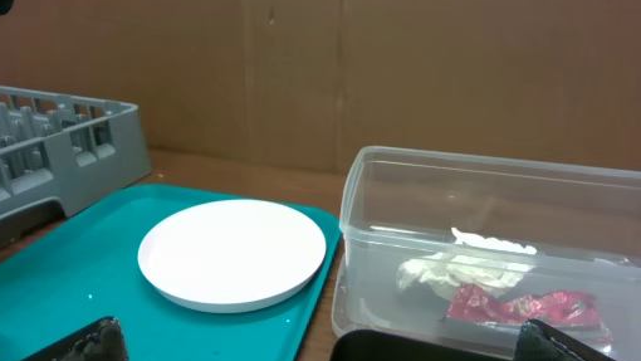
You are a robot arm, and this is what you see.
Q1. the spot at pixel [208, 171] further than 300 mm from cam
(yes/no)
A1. yes

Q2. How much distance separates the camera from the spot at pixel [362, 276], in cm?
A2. 31.3

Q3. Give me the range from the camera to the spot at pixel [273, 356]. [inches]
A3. 12.3

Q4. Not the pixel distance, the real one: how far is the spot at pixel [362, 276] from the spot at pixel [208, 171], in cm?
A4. 40.3

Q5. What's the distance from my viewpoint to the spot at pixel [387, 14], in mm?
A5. 538

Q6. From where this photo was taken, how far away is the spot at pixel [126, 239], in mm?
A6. 451

